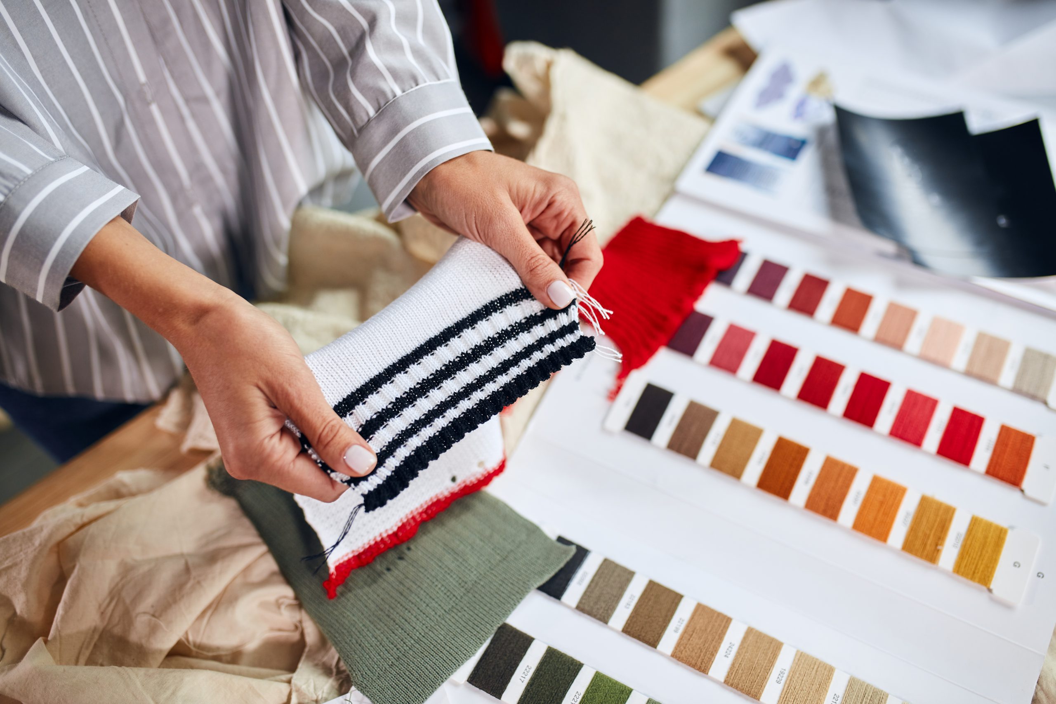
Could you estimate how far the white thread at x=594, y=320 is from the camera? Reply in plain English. The white thread at x=594, y=320 sits 47.7 centimetres from the camera.
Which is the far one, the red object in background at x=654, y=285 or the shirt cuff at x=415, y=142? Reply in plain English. Comparing how far the red object in background at x=654, y=285 and the shirt cuff at x=415, y=142 are from the camera, the farther is the red object in background.
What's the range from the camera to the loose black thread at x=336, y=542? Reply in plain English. Measured from the camera, the loose black thread at x=336, y=542 is 47.1 centimetres away.
